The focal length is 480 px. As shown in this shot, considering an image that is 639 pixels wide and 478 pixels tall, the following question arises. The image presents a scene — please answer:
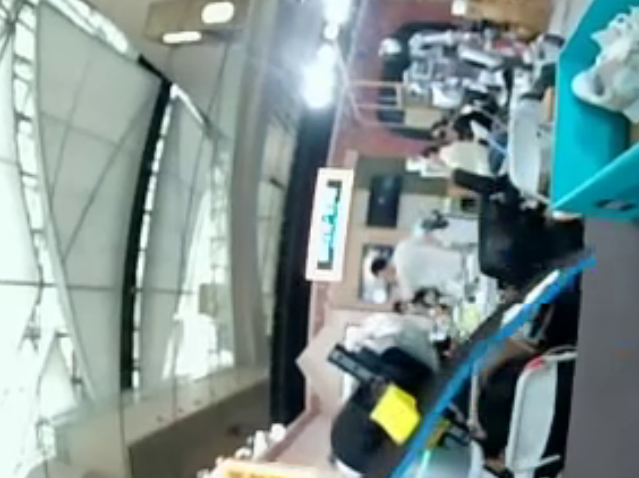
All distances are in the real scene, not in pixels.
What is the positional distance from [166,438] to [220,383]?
56.53 inches

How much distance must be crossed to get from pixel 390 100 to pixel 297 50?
1708 millimetres

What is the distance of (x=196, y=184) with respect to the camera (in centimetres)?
683.8

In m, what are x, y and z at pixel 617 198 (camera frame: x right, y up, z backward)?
(0.386, 0.066, -0.543)

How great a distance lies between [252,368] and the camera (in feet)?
25.424

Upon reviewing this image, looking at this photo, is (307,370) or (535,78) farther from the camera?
(307,370)

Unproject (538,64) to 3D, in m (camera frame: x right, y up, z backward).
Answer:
(1.888, 1.711, -3.943)

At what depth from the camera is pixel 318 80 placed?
7154mm

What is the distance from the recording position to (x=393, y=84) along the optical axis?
6.599 metres

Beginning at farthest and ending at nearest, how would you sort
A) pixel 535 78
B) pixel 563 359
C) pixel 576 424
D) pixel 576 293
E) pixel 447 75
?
pixel 447 75 → pixel 535 78 → pixel 576 293 → pixel 563 359 → pixel 576 424

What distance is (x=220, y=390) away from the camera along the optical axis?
712.8 cm

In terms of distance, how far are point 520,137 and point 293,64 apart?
5775mm

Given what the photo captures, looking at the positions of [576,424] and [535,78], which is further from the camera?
[535,78]

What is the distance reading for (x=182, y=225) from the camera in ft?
22.044

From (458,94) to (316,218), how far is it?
3.215m

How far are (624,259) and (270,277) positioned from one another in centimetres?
728.6

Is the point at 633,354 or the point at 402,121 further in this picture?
the point at 402,121

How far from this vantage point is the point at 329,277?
7.366 metres

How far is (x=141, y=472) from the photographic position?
5.456 metres

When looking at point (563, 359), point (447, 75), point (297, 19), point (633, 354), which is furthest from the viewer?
point (297, 19)

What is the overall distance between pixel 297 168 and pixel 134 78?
9.870 feet

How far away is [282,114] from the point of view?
7.439 m

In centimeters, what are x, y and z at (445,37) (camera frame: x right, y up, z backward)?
(101.7, 190.9, -409.8)
